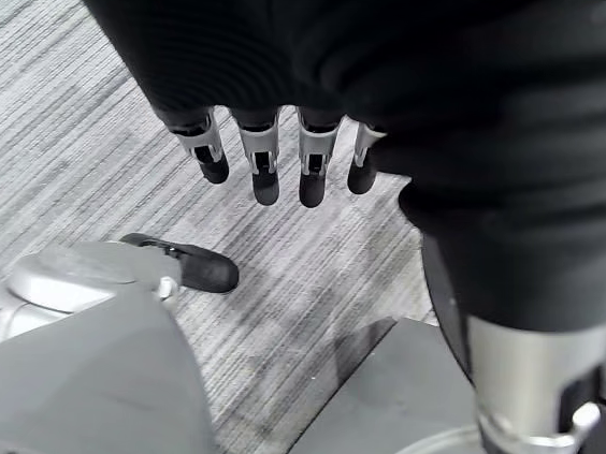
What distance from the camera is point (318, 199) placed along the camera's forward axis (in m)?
0.20

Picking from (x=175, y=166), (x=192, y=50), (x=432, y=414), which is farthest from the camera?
(x=175, y=166)

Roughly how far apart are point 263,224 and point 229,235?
56 mm

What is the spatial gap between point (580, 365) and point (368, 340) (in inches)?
20.93

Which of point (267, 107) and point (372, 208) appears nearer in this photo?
point (267, 107)

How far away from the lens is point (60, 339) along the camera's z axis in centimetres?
14.5

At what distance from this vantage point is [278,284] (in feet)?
1.76

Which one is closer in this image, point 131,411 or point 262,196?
point 131,411

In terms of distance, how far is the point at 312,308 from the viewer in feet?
1.79

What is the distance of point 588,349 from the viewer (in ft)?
0.20

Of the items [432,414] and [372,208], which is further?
[372,208]

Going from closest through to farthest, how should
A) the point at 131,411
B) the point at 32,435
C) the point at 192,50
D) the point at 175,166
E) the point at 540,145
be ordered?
the point at 540,145
the point at 192,50
the point at 32,435
the point at 131,411
the point at 175,166

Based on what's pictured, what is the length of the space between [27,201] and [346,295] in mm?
495

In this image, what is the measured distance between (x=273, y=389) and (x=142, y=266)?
341mm

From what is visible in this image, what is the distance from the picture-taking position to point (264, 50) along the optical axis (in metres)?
0.07

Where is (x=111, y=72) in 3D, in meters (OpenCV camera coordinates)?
(-0.280, -0.225, 0.500)

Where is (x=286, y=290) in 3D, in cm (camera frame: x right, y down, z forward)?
(-2.7, 10.4, 53.8)

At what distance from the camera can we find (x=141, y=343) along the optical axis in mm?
163

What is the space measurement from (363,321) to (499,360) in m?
0.52

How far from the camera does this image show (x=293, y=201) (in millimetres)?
544

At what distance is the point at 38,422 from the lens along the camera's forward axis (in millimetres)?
102

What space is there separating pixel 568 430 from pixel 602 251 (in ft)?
0.14

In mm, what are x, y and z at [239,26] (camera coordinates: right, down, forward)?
(-12, -38, 66)
